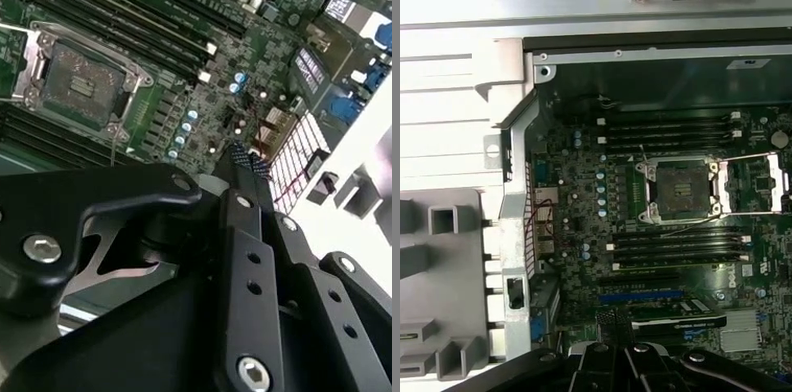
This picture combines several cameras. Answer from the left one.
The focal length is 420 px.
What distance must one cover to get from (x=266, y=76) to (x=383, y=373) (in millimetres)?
291

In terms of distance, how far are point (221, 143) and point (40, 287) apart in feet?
1.009

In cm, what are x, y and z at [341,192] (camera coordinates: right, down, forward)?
(13.2, -0.3, 37.1)

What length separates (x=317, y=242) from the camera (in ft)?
1.444

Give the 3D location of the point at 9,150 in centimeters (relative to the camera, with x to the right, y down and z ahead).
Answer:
(-16.8, -4.1, 38.0)

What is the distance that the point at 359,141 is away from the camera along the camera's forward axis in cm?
19.9

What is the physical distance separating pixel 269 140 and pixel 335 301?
266 mm

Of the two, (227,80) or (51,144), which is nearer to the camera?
(227,80)

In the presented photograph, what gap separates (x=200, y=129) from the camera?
0.360 meters

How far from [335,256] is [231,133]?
258 millimetres

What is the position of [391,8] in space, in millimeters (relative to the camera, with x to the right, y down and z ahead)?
(98, -94, 204)

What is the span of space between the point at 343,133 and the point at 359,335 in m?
0.145

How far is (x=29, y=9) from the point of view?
1.046 feet

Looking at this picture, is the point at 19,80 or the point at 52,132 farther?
the point at 52,132

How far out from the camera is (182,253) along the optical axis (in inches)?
4.36

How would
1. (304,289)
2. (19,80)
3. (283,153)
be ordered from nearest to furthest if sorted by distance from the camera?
(304,289) < (283,153) < (19,80)

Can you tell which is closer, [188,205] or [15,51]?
[188,205]

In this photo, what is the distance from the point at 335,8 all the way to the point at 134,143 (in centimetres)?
19.5

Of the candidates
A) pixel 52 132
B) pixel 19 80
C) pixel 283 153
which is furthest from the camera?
pixel 52 132

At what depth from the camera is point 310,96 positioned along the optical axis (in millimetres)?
249

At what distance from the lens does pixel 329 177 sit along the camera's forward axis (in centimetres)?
20.9

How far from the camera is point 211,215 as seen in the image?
113 millimetres

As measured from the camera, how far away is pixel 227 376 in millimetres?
59
